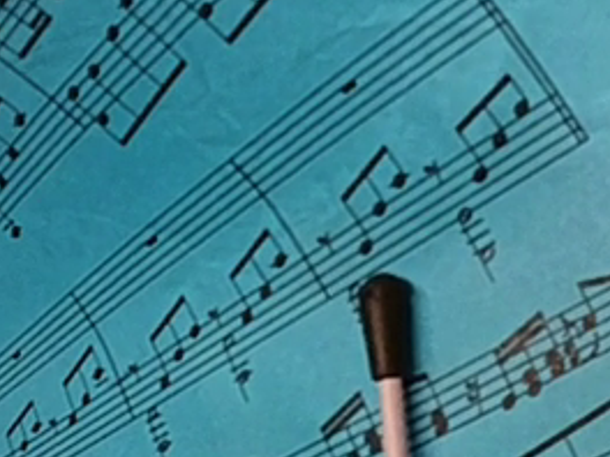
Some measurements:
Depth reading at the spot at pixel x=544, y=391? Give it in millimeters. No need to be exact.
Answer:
84 mm
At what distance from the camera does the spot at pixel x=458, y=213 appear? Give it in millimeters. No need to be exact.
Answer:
91 mm
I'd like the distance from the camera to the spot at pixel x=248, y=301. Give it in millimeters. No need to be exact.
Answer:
104 mm
